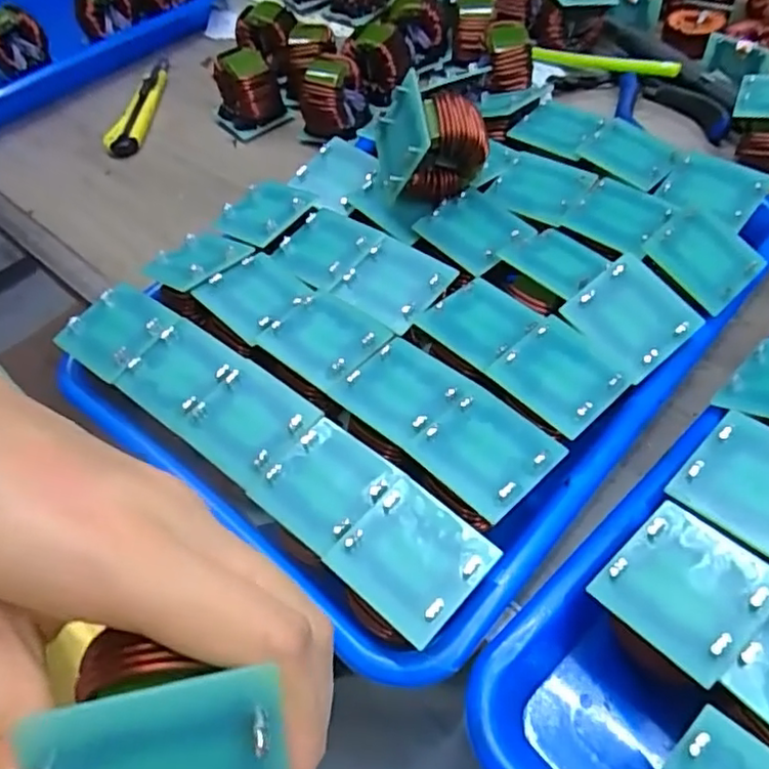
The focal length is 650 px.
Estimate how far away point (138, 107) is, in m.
0.519
